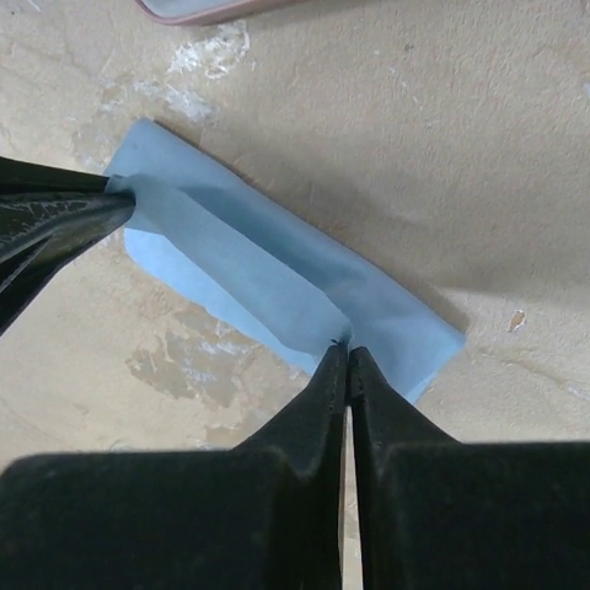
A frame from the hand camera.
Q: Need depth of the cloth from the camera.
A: 15.3 centimeters.
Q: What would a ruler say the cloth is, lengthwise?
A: 13.8 centimeters.
